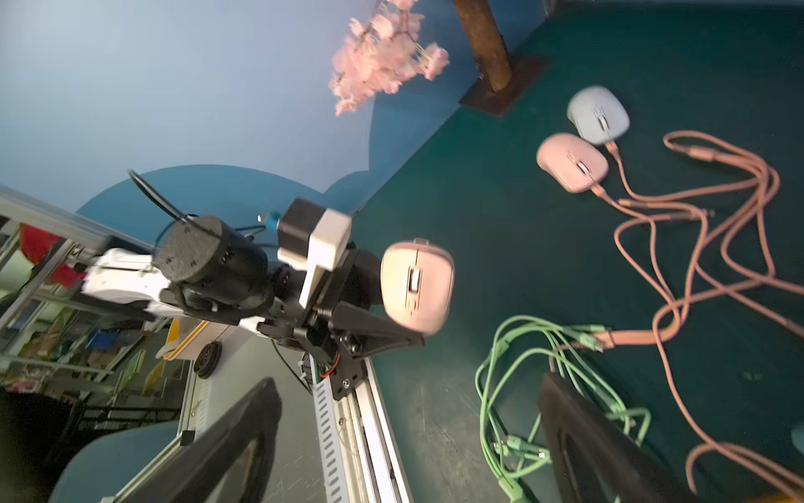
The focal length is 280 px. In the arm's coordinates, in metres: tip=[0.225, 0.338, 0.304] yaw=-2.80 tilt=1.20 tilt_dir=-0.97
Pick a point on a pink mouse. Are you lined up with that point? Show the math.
Pink mouse: at (417, 286)
Spot straight below the gripper: (560, 449)
Error right in the picture ≈ -0.034 m
Error up in the picture ≈ 0.081 m
Picture right, in the arm's axes = (cos(yaw), sin(yaw)) = (cos(-2.80), sin(-2.80)) = (-0.942, -0.335)
Picture up, in the arm's axes = (-sin(yaw), cos(yaw)) = (0.335, -0.942)
Move = error right × picture right + error up × picture up = -0.034 × (-0.942, -0.335) + 0.081 × (0.335, -0.942) = (0.059, -0.065) m
Target = tip + move = (0.225, 0.338) + (0.059, -0.065) = (0.284, 0.273) m
Distance to move = √(0.059² + (-0.065)²) = 0.088 m
Lined up (within 0.02 m)? 0.088 ≥ 0.02, so no
